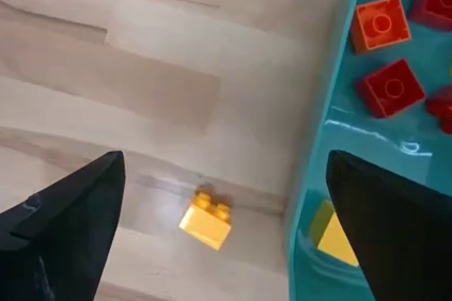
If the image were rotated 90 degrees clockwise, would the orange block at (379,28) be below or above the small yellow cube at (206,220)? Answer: Below.
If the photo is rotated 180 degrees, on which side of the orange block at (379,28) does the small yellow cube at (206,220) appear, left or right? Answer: Right.
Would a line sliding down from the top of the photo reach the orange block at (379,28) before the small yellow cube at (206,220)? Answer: Yes.
